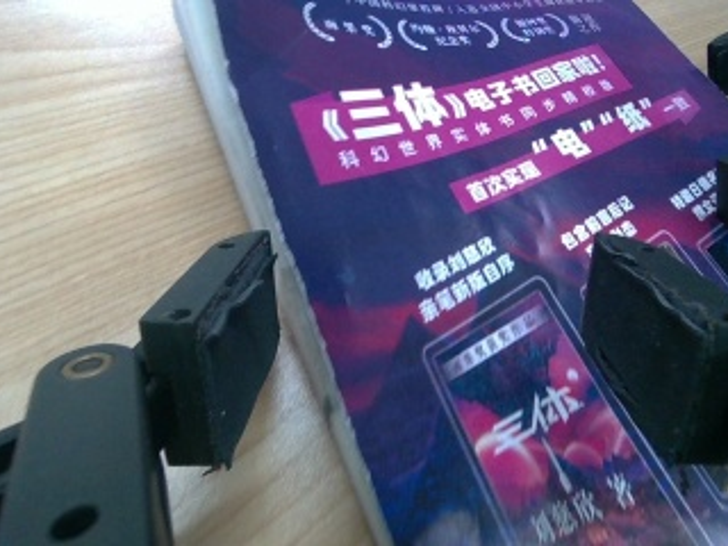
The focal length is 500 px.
1. Which one is less deep in the scene, point (572,426) or point (533,119)?
Point (572,426).
2. Measure point (283,342) to point (533,119), straight line.
104 mm.
3. What's the depth to point (599,485)?
101 mm.
4. Which has more distance from the camera: point (426,142) or point (697,401)?
Point (426,142).
5. In this picture, how far from the camera is point (465,276)?
120 mm.
6. How far apart are point (426,142) and point (697,401) in real space, point to point?
94 mm.
7. what is distance of point (283,342) to the camera
119 mm.
